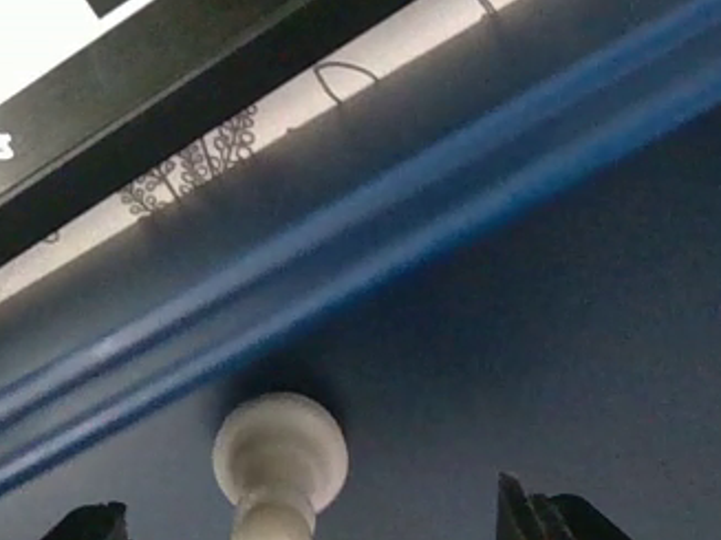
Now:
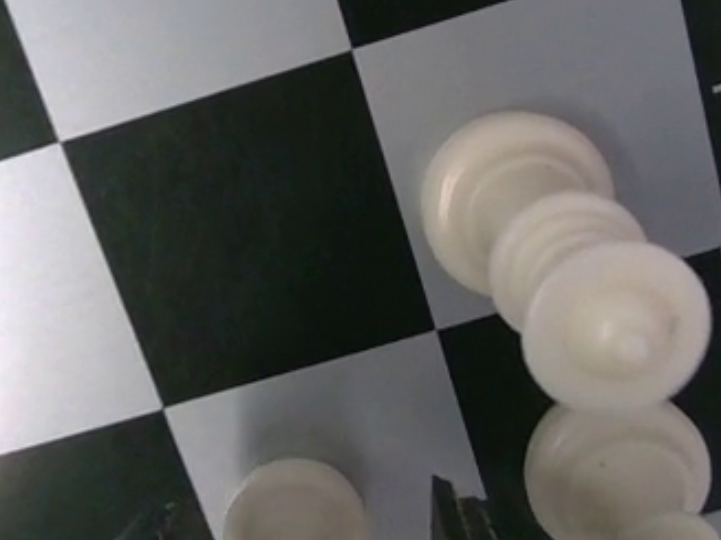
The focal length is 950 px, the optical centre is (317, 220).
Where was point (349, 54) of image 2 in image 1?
out of view
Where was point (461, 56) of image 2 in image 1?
out of view
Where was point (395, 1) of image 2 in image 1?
out of view
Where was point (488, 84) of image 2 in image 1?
out of view
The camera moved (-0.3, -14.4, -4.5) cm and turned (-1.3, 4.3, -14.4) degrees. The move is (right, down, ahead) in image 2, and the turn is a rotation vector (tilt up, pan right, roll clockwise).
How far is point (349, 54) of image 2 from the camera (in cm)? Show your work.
Match in image 1: out of view, so can't triangulate
Depth: about 9.6 cm
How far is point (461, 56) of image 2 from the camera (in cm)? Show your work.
Match in image 1: out of view, so can't triangulate
Depth: about 9.6 cm
